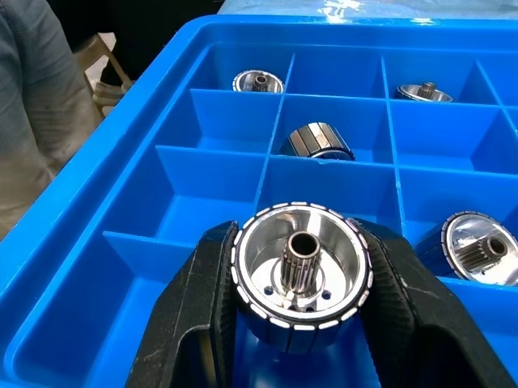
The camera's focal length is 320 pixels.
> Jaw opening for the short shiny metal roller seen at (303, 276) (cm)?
3.3
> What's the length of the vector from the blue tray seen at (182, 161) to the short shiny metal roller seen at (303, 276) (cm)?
9.4
